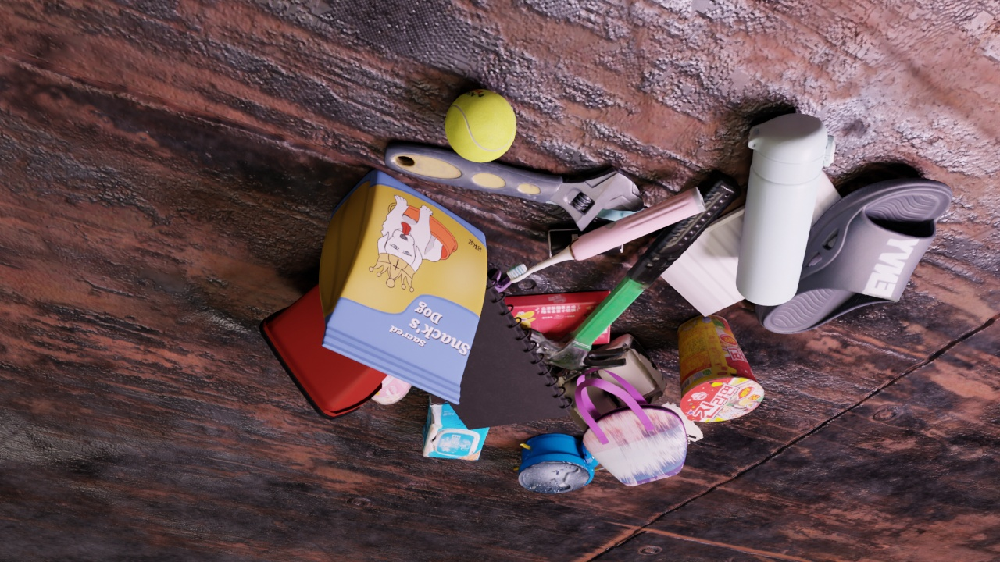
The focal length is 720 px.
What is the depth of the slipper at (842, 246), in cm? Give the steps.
Opposite edges: (762, 325), (950, 189)
Actual size across the view ≈ 25.7 cm
Size in pixels = sqrt((950 - 762)^2 + (325 - 189)^2) = 232 px
Depth = focal length * actual size / size in pixels = 720 * 25.7 / 232 = 79.8 cm
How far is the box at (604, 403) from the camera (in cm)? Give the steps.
Opposite edges: (619, 336), (693, 442)
Actual size across the view ≈ 18.2 cm
Size in pixels = sqrt((693 - 619)^2 + (442 - 336)^2) = 129 px
Depth = focal length * actual size / size in pixels = 720 * 18.2 / 129 = 101.6 cm
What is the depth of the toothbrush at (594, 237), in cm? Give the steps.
Opposite edges: (509, 279), (702, 197)
Actual size across the view ≈ 22.2 cm
Size in pixels = sqrt((702 - 509)^2 + (279 - 197)^2) = 210 px
Depth = focal length * actual size / size in pixels = 720 * 22.2 / 210 = 76.1 cm
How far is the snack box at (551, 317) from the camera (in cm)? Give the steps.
Opposite edges: (505, 297), (606, 296)
Actual size across the view ≈ 12.9 cm
Size in pixels = sqrt((606 - 505)^2 + (297 - 296)^2) = 101 px
Depth = focal length * actual size / size in pixels = 720 * 12.9 / 101 = 92.0 cm
